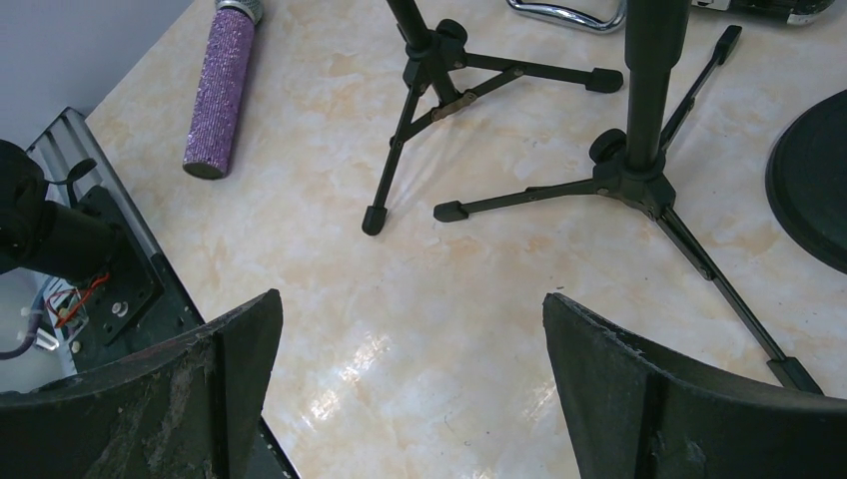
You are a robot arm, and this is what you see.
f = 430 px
Query: Say how far the tool tip is from the purple microphone. [cm]
Result: about 35.2 cm
Query: Horizontal alignment with the tripod stand near (x=627, y=179) requires moving which way, left or right?
Result: right
